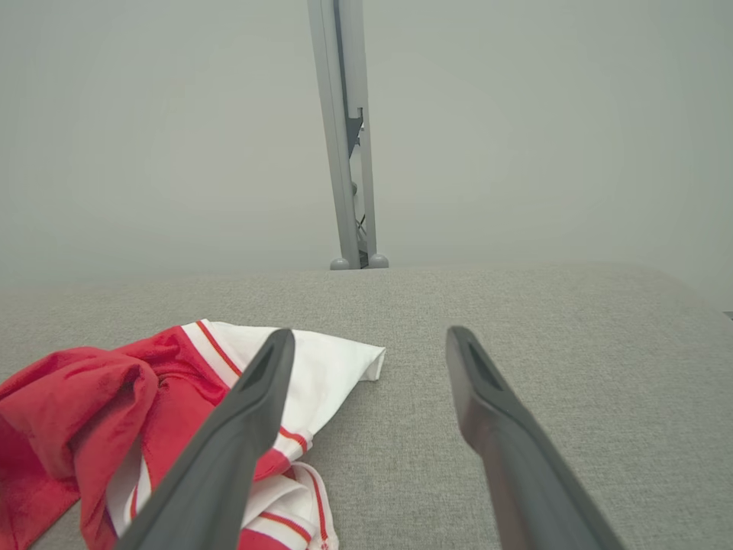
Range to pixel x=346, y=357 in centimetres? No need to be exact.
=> 25
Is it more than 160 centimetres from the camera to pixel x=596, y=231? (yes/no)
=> no
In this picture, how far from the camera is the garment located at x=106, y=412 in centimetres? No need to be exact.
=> 18
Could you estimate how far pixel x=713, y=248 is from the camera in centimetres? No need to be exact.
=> 71
